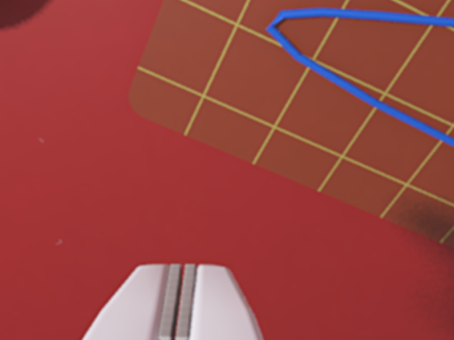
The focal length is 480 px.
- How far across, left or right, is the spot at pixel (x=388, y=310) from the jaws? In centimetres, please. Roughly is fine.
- 10 centimetres to the right to line up with the spot at pixel (x=388, y=310).
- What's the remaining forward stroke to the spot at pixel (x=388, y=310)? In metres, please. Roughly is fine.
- 0.11 metres ahead.
